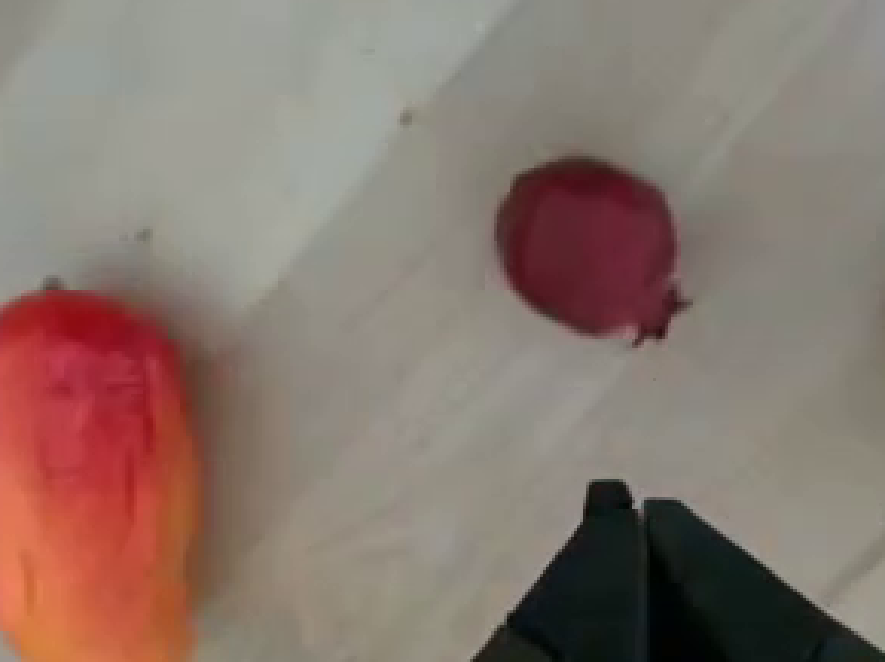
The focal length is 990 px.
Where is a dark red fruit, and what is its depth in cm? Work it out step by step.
Pixel: (593, 245)
Edges: (498, 250), (679, 250)
Span in the image = 679 - 498 = 181 px
Physical span ~ 4.6 cm
Distance = focal length * physical span / span in the image = 990 * 4.6 / 181 = 25.2 cm
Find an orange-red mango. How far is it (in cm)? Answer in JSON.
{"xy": [83, 480], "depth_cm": 25.9}
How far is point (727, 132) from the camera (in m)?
0.273
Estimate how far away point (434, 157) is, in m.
0.279
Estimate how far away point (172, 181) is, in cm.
28.5
